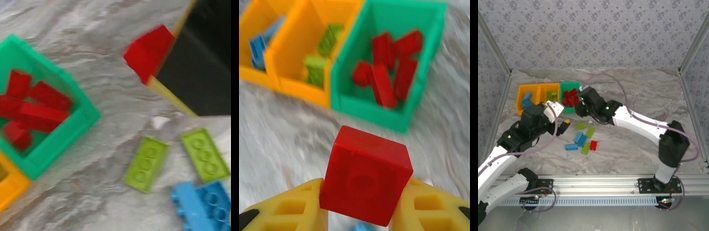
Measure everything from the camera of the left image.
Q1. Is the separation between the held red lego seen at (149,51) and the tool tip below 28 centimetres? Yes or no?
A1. yes

